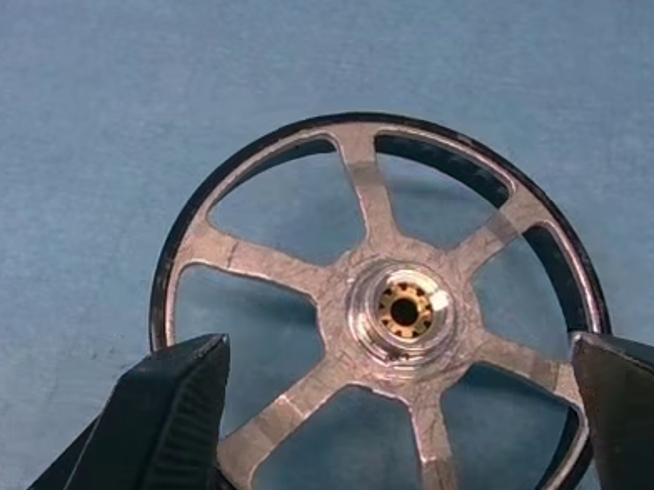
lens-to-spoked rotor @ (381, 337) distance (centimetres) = 12
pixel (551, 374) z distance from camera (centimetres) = 12
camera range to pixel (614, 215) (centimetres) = 17
